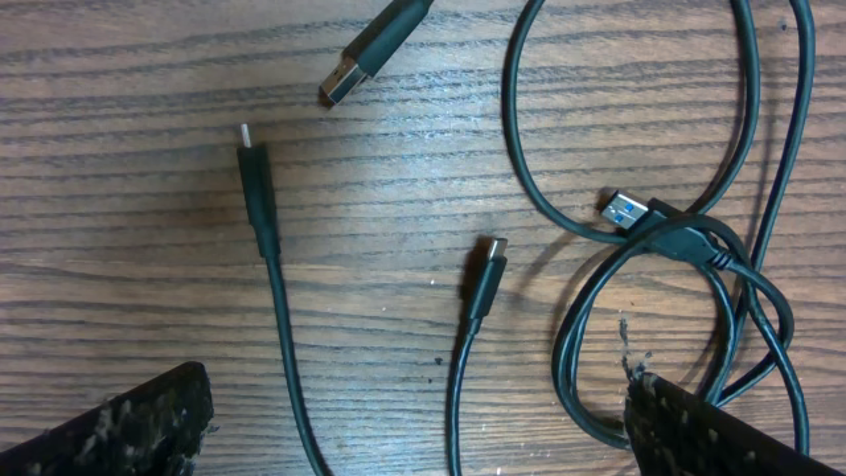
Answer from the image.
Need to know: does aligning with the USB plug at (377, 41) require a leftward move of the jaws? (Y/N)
Y
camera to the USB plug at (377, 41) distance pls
4.7 inches
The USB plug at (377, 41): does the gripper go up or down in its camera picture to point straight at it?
Up
